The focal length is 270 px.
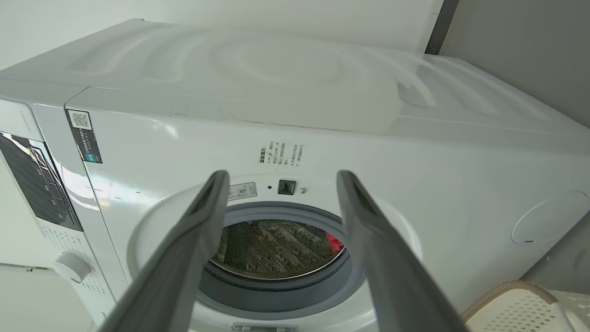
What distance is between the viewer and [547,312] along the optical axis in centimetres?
44.2

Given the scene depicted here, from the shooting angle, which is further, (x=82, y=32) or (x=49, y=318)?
(x=49, y=318)

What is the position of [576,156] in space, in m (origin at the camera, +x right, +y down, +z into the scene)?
(0.352, -0.011, 0.347)

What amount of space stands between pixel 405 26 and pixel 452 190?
2.080ft

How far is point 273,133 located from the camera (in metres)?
0.293

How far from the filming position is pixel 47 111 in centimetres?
26.2

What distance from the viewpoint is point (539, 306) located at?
16.99 inches

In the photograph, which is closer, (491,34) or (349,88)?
(349,88)

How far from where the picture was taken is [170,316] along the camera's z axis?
62 mm

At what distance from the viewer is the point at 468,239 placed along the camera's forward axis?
42.3 cm

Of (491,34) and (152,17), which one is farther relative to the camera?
(152,17)

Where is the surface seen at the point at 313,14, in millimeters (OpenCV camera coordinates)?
(50, -429, 767)

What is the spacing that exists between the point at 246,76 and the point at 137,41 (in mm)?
234

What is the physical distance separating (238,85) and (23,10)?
2.745 feet

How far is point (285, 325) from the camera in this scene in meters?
0.602

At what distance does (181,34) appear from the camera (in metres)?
0.544

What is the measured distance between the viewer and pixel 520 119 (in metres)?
0.415

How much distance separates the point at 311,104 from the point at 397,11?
622mm

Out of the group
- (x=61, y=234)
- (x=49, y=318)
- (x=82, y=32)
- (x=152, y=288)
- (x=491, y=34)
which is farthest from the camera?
(x=49, y=318)

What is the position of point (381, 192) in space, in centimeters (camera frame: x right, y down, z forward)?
(10.8, 3.3, 35.3)

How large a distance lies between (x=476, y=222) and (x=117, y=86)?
1.673 ft

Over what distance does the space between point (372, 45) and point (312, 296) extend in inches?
28.07

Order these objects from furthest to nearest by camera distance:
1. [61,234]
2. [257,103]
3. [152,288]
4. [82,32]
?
[82,32] > [61,234] > [257,103] > [152,288]
